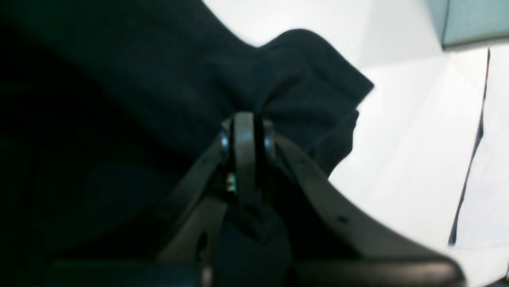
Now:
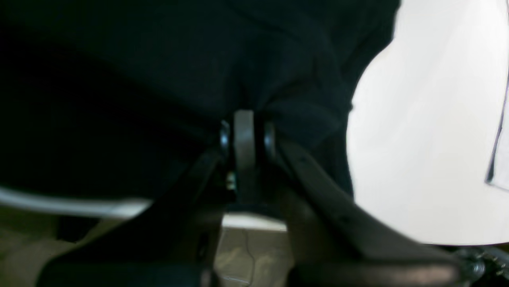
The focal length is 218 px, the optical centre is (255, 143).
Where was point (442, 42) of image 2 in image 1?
[392, 141]
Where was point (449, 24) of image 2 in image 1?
[397, 127]
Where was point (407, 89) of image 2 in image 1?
[364, 182]
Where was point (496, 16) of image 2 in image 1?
[439, 113]
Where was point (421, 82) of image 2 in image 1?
[376, 175]
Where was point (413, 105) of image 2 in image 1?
[371, 194]
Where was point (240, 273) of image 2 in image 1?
out of view
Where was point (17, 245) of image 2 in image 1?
out of view
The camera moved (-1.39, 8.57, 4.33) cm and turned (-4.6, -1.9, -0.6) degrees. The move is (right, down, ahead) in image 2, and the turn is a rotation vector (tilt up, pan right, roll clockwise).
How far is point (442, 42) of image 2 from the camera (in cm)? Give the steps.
In image 1: (392, 141)
Lens distortion: small
Without the rotation = (392, 141) rotated by (4.6, 1.9, 0.6) degrees = (403, 125)
Disparity in y = 125 - 42 = 83 px
Pixels from centre = 125 - 143 = -18 px
Depth = (focal length · move down - pixels from centre · move ahead) / disparity = (218 · 8.57 - (-18) · 4.33) / 83 = (1868.26 - (-77.94)) / 83 = 1946.2 / 83 = 23.4 cm
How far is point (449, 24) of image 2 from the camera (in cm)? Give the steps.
In image 1: (397, 127)
Lens distortion: small
Without the rotation = (397, 127) rotated by (4.6, 1.9, 0.6) degrees = (409, 110)
Disparity in y = 110 - 24 = 86 px
Pixels from centre = 110 - 143 = -33 px
Depth = (focal length · move down - pixels from centre · move ahead) / disparity = (218 · 8.57 - (-33) · 4.33) / 86 = (1868.26 - (-142.89)) / 86 = 2011.15 / 86 = 23.4 cm
